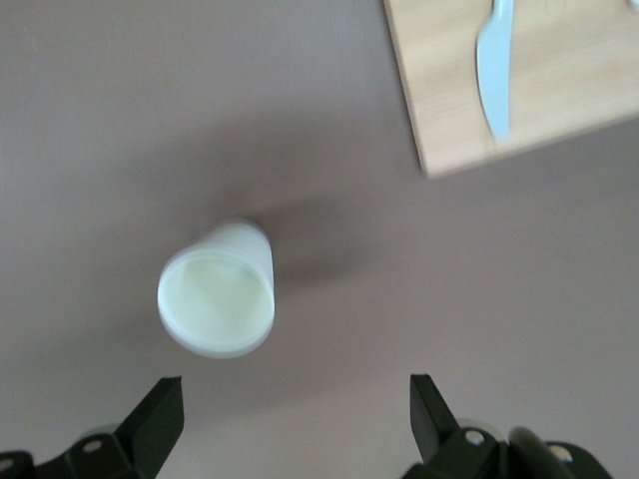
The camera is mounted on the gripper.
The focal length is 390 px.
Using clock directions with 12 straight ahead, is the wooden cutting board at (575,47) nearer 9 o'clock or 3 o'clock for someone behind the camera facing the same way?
3 o'clock
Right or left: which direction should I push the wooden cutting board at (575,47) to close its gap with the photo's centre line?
left
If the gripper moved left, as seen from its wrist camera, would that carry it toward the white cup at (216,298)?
yes
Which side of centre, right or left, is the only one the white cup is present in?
left
